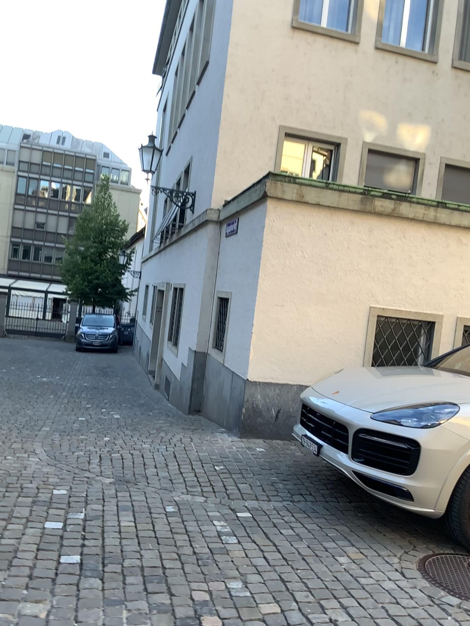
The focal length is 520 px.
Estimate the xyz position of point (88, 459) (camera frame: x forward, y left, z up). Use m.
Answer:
(4.93, 1.38, -1.45)

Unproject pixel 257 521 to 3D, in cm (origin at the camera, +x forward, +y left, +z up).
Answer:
(381, -17, -157)

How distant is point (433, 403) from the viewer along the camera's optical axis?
12.5 ft

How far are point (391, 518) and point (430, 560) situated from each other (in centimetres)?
68

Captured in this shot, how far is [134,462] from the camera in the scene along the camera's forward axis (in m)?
4.98

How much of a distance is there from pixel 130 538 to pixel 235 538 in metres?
0.69

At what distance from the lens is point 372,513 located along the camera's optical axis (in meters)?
4.16

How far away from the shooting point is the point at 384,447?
3.66 m

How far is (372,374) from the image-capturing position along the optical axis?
15.2ft

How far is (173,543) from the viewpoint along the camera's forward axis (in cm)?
331

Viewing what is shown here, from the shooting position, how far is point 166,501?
4027 mm

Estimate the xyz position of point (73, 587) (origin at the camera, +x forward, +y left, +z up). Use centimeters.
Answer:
(264, 82, -143)

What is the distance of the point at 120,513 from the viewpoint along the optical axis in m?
3.69

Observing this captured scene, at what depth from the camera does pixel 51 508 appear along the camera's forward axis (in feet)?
12.0
